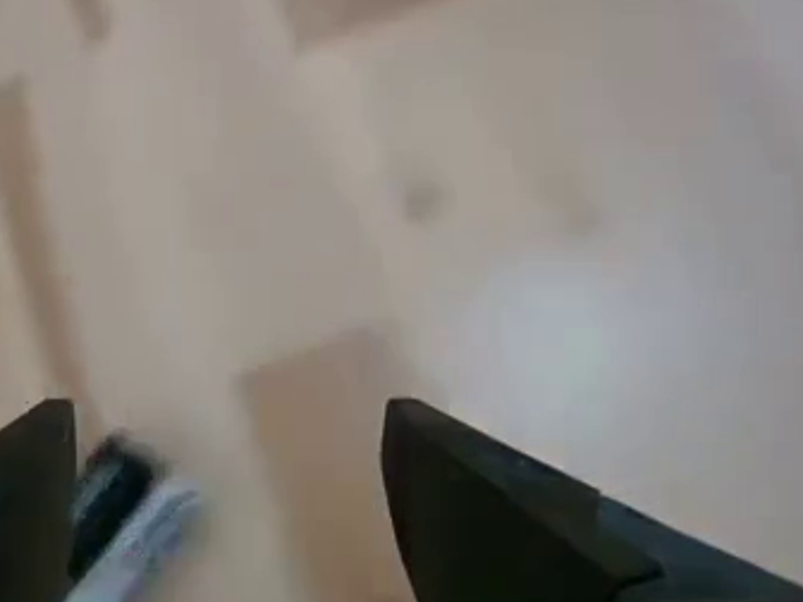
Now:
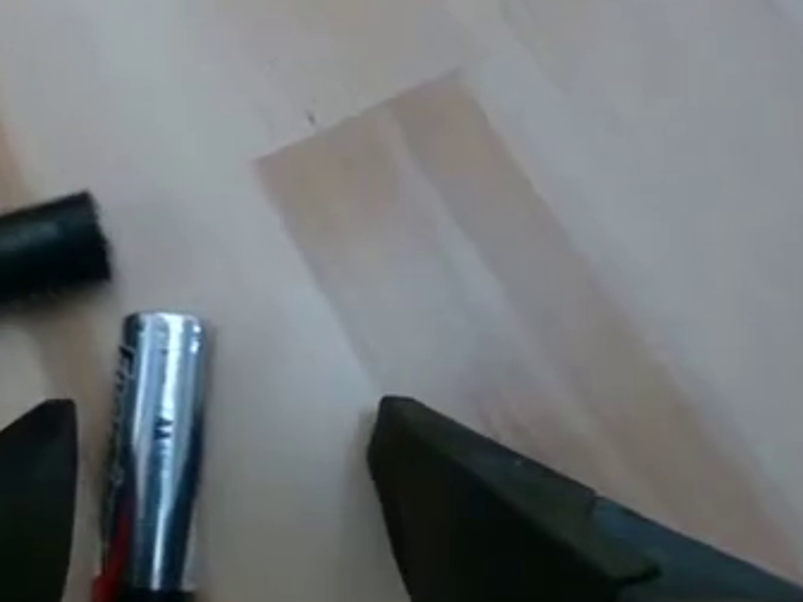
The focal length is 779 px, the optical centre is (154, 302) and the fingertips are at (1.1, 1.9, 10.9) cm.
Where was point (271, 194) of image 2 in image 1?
[245, 401]
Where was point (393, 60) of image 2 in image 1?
[346, 305]
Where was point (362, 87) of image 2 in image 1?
[318, 319]
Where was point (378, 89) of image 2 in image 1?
[332, 327]
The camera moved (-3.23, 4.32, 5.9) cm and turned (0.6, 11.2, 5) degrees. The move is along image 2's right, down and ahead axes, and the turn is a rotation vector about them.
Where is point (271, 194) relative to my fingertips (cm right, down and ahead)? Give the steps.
Same point in image 1: (245, 401)
Lens distortion: small
Corrected for the turn = (245, 401) rotated by (-0.6, -11.2, -5) degrees = (101, 407)
Disparity in y = 407 - 194 = 213 px
Pixels from centre = 407 - 302 = 105 px
Depth = (focal length * move down - pixels from centre * move ahead) / disparity = (779 * 4.32 - 105 * 5.9) / 213 = (3365.28 - 619.5) / 213 = 2745.78 / 213 = 12.9 cm
Right of the camera = (x - centre x) * depth / focal length = (271 - 154) * 12.9 / 779 = 1.9 cm
Down from the camera = (y - centre y) * depth / focal length = (194 - 302) * 12.9 / 779 = -1.8 cm
Offset = (right, down, depth) - fingertips = (1.9, -1.8, 12.9) - (1.1, 1.9, 10.9) = (0.8, -3.7, 2.0) cm
Between the fingers? no
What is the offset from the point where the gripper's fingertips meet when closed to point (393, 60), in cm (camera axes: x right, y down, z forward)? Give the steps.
Same point in image 1: (346, 305)
Lens distortion: small
Corrected for the turn = (346, 305) rotated by (-0.6, -11.2, -5) degrees = (190, 303)
Disparity in y = 303 - 60 = 243 px
Pixels from centre = 303 - 302 = 1 px
Depth = (focal length * move down - pixels from centre * move ahead) / disparity = (779 * 4.32 - 1 * 5.9) / 243 = (3365.28 - 5.9) / 243 = 3359.38 / 243 = 13.8 cm
Right of the camera = (x - centre x) * depth / focal length = (393 - 154) * 13.8 / 779 = 4.2 cm
Down from the camera = (y - centre y) * depth / focal length = (60 - 302) * 13.8 / 779 = -4.3 cm
Offset = (right, down, depth) - fingertips = (4.2, -4.3, 13.8) - (1.1, 1.9, 10.9) = (3.1, -6.2, 2.9) cm
Between the fingers? no
